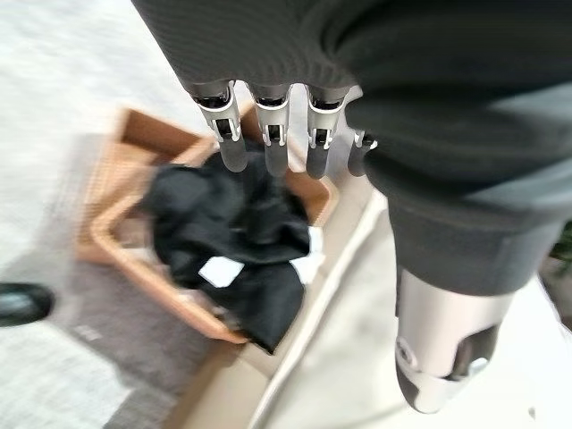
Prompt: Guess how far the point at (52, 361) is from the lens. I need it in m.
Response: About 0.485 metres.

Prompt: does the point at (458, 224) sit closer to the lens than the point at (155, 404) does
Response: Yep.

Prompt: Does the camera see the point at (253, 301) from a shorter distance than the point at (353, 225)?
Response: Yep.

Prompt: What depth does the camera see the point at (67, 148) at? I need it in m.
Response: About 0.586 metres.

